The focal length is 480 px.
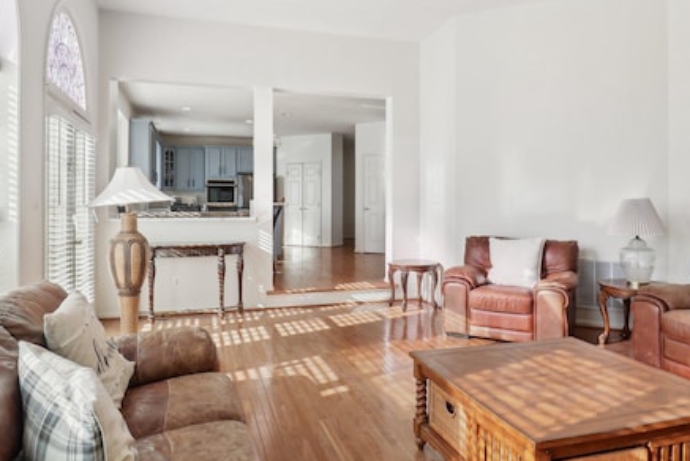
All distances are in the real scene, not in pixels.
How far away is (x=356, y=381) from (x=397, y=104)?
11.7ft

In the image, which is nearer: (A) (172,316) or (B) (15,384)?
(B) (15,384)

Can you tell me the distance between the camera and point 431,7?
468 cm

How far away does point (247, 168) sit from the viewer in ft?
33.1

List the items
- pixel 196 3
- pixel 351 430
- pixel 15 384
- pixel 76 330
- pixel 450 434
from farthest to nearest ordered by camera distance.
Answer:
pixel 196 3
pixel 351 430
pixel 450 434
pixel 76 330
pixel 15 384

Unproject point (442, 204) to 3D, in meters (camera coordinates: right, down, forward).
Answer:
(1.10, -0.30, 5.29)

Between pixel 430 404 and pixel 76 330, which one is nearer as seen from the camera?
pixel 76 330

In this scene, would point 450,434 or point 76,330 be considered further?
point 450,434

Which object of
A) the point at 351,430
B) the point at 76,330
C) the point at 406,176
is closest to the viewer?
the point at 76,330

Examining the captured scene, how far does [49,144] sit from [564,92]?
444cm

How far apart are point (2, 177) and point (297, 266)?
5475 mm

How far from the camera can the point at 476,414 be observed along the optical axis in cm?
188

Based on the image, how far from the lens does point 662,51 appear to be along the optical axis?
4285mm

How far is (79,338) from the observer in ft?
5.55

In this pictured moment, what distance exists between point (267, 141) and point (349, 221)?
6567 mm

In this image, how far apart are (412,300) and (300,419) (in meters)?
3.23

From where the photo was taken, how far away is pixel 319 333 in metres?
4.38

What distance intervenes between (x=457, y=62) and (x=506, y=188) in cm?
143

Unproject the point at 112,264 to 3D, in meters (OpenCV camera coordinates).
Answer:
(-1.47, 0.21, 3.09)

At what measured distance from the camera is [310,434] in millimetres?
2533

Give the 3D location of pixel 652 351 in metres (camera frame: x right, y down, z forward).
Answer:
(2.17, 0.84, 3.35)

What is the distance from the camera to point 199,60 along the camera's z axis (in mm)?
5054

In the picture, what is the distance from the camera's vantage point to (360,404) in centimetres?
288
